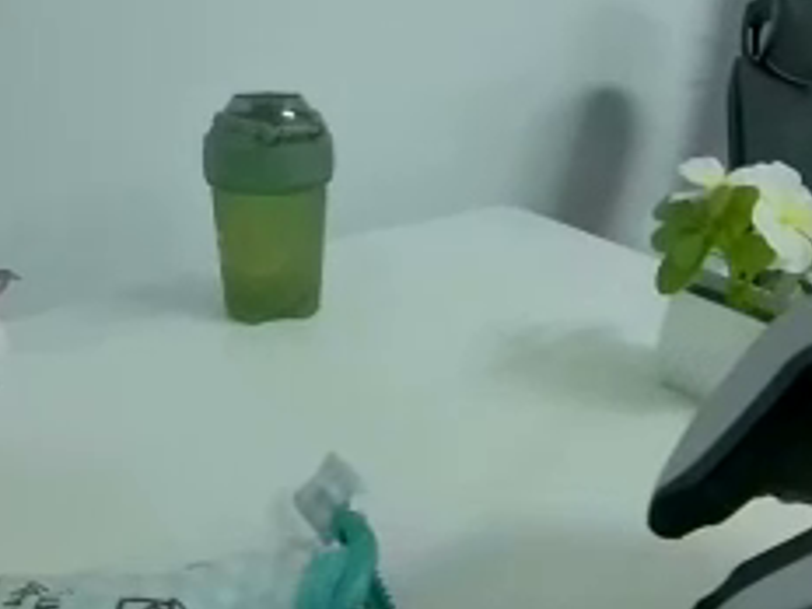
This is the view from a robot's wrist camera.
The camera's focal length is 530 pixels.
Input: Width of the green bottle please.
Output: 7.3 cm
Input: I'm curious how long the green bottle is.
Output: 15.4 cm
